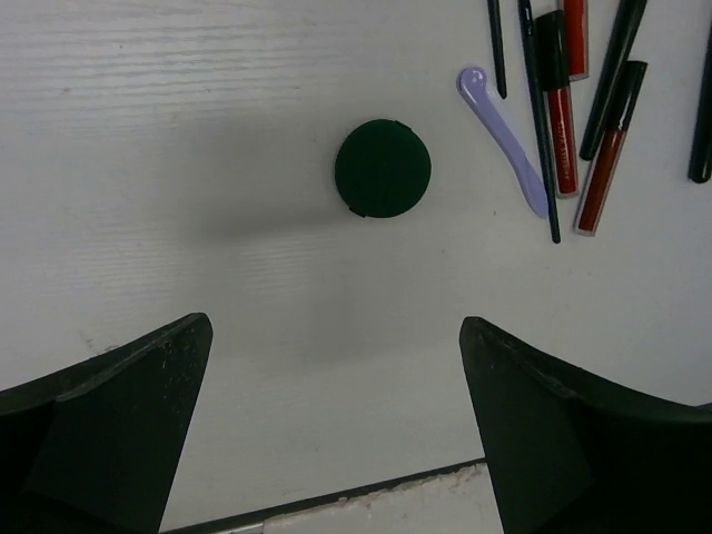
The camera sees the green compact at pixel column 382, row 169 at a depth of 0.228 m.
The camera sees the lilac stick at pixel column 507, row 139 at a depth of 0.244 m.
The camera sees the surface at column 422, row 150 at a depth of 0.230 m.
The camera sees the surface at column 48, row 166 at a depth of 0.195 m.
